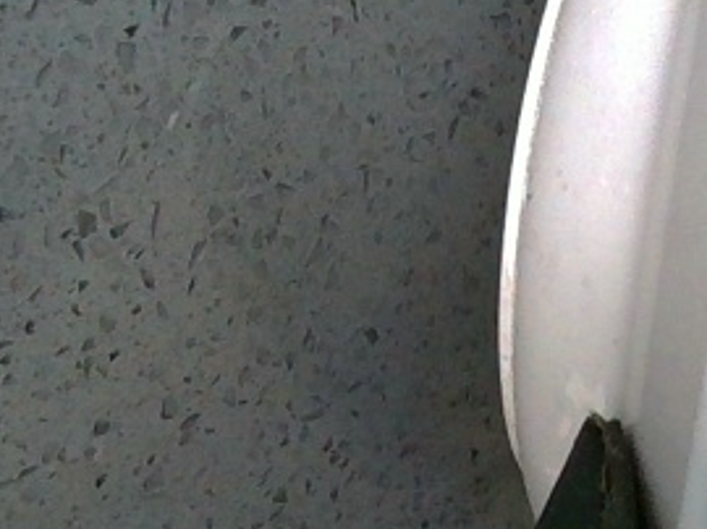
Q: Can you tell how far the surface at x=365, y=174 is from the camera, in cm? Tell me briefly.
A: Looks like 14.8 centimeters.
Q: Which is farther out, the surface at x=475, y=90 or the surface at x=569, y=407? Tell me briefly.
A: The surface at x=475, y=90 lies farther out.
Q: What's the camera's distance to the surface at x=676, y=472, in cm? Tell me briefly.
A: About 7.6 centimeters from the camera.
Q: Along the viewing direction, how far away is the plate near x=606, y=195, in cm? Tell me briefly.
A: The camera is 9.2 centimeters from the plate near x=606, y=195.
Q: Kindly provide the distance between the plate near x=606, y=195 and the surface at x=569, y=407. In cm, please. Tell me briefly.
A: I get 2.1 centimeters.
